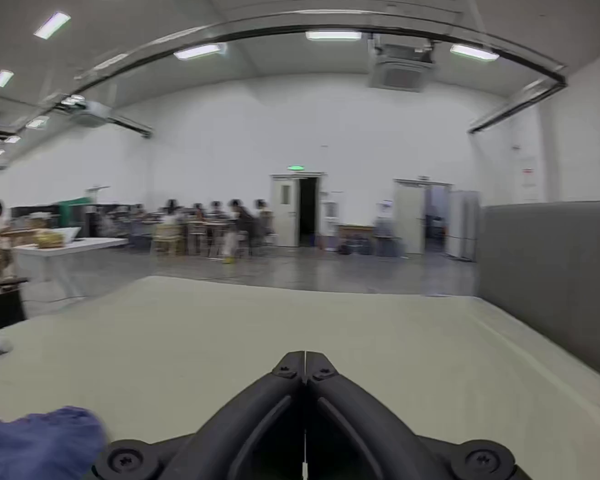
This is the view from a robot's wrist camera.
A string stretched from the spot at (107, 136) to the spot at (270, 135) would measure 682 centimetres.
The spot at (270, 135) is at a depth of 736 centimetres.
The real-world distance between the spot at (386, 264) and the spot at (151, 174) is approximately 796 centimetres.
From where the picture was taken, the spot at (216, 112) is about 745 centimetres away.
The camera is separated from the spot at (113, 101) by 717 centimetres.
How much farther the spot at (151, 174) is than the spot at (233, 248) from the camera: 285 centimetres.
